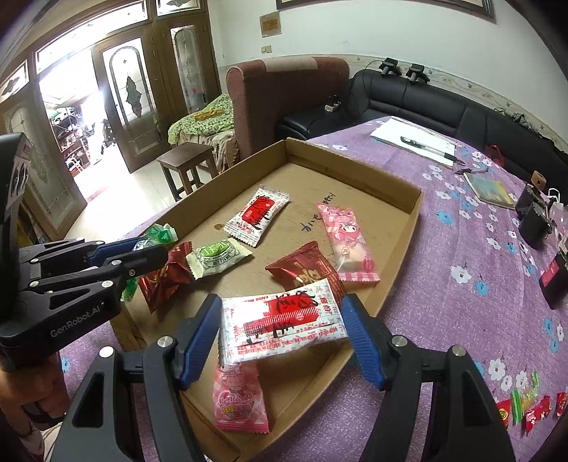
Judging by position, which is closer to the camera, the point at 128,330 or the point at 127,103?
the point at 128,330

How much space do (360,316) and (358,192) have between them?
0.20m

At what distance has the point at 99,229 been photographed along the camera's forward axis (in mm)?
1572

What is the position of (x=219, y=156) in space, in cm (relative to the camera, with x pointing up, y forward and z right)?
(61.8, 151.1, -47.2)

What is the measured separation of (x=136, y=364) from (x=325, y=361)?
0.407ft

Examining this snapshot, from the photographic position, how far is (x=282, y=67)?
3.263 feet

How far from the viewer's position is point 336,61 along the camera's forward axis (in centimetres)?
122.0

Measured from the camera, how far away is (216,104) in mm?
2099

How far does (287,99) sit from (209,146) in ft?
1.86

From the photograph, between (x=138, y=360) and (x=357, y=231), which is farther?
(x=357, y=231)

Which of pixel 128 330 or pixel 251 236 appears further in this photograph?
pixel 251 236

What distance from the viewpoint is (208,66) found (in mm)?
2232

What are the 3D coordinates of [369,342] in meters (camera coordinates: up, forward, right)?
(-0.040, 0.073, 0.033)

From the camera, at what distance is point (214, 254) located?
18.4cm

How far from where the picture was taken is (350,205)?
0.24 m

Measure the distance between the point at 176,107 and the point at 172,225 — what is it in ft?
10.06

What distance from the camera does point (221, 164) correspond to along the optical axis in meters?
1.55

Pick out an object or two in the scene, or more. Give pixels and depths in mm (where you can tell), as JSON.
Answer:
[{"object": "cardboard tray", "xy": [415, 217], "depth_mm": 180}, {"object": "white-and-red snack packet", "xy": [282, 322], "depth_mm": 103}, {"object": "booklet", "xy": [492, 190]}]
